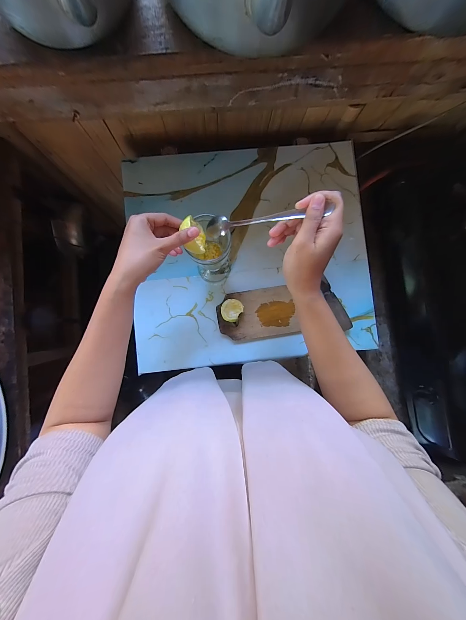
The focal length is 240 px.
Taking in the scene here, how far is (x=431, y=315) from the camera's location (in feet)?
1.985

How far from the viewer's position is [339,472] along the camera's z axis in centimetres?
18.0

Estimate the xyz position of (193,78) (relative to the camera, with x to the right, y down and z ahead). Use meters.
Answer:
(-0.072, -0.421, 0.431)

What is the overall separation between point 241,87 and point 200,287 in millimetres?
402

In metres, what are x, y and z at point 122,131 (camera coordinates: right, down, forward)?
(-0.268, -0.431, 0.572)

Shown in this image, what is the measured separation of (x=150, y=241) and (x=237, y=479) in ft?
0.906

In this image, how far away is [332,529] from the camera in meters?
0.147

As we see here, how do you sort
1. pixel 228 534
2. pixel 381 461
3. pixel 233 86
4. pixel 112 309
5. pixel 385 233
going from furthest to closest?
pixel 385 233 > pixel 233 86 > pixel 112 309 > pixel 381 461 > pixel 228 534

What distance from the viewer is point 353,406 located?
0.312m

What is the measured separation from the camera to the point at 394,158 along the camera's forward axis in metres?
0.688

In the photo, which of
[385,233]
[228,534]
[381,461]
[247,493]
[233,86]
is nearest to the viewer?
[228,534]

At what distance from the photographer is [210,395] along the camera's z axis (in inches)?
11.80

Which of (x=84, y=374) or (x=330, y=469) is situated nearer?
(x=330, y=469)

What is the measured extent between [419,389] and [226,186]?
69.9cm

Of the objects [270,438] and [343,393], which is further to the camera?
[343,393]

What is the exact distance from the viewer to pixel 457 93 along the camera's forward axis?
546 millimetres

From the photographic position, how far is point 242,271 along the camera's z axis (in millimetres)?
559

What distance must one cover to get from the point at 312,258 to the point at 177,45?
0.333 meters

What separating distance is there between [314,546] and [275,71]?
649 millimetres

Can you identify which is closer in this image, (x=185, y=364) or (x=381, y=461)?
(x=381, y=461)

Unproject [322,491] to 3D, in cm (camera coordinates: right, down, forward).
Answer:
(6.3, 12.8, 16.8)

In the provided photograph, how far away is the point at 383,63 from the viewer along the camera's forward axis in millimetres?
446

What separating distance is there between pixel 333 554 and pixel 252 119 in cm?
75.8
